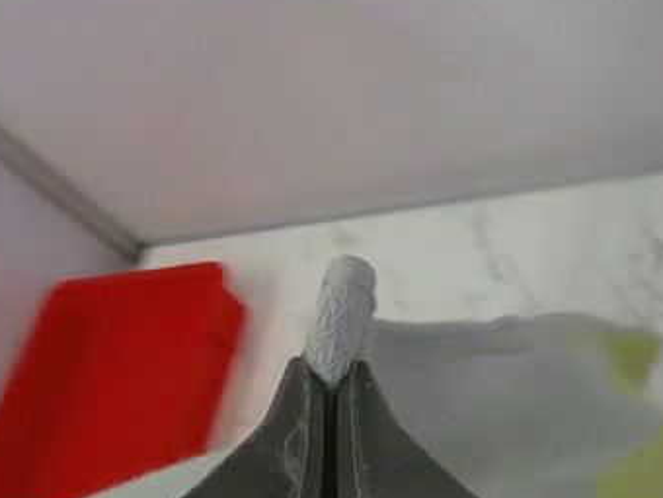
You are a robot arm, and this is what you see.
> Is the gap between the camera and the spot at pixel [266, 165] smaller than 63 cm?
no
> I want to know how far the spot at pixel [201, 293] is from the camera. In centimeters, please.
84.3 cm
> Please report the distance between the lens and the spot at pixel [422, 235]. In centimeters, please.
79.1 cm
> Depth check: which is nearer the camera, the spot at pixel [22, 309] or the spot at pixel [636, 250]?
the spot at pixel [636, 250]
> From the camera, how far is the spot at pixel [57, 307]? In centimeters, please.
95.3 cm
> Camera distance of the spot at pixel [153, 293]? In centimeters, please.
88.3 cm
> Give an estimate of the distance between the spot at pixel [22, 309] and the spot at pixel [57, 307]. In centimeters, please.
4.1 cm
